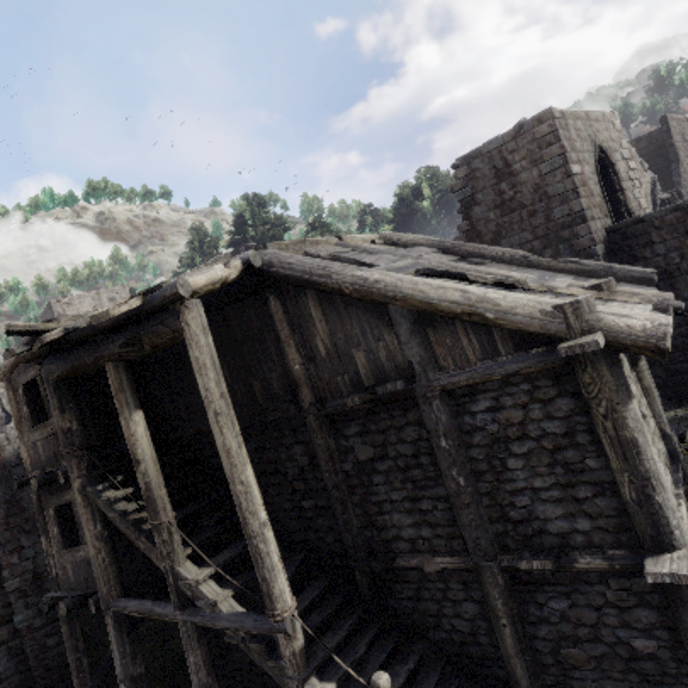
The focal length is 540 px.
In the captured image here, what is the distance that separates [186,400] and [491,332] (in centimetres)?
691

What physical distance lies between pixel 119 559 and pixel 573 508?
8780mm

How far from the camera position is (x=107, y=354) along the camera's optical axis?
9503 millimetres

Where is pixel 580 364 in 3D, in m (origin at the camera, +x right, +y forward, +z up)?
(3.10, 7.67, -0.27)

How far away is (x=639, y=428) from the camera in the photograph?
7.53 m

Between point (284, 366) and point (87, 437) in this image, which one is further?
point (87, 437)

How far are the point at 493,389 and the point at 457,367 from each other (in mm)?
604

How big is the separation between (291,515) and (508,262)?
284 inches

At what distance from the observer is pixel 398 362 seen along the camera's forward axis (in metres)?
9.18

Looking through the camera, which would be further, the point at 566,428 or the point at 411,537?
the point at 411,537

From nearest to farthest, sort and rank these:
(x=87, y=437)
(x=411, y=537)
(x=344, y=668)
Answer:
(x=344, y=668)
(x=411, y=537)
(x=87, y=437)

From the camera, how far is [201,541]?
10167 millimetres

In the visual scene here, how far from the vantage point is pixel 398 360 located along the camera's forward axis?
917 cm

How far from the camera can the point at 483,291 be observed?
328 inches

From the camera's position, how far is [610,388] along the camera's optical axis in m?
7.53

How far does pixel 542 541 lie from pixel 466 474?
54.1 inches

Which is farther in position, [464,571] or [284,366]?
[284,366]

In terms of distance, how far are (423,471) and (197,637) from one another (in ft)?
16.6

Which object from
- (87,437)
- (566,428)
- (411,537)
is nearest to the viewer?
(566,428)

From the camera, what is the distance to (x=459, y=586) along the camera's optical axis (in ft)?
30.2

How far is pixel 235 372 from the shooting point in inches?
435

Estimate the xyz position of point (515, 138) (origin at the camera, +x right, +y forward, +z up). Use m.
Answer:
(6.19, 20.68, 7.57)

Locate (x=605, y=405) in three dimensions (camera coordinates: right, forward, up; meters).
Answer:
(3.38, 7.58, -0.80)
